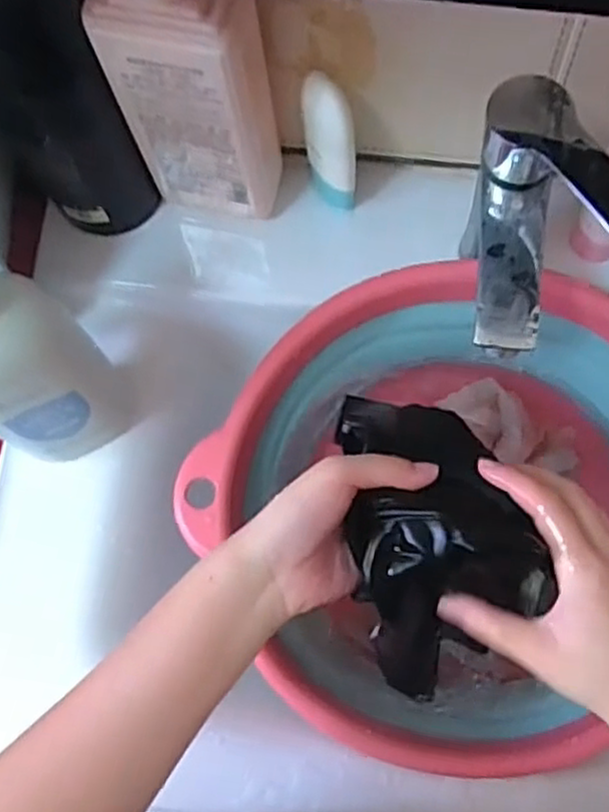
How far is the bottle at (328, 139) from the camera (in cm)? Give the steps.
Edge pixels: (321, 72), (339, 207)
True span ≈ 9.9 cm
Span in the image = sqrt((339 - 321)^2 + (207 - 72)^2) = 136 px
Focal length ≈ 720 px
Distance = focal length * true span / span in the image = 720 * 9.9 / 136 = 52.4 cm
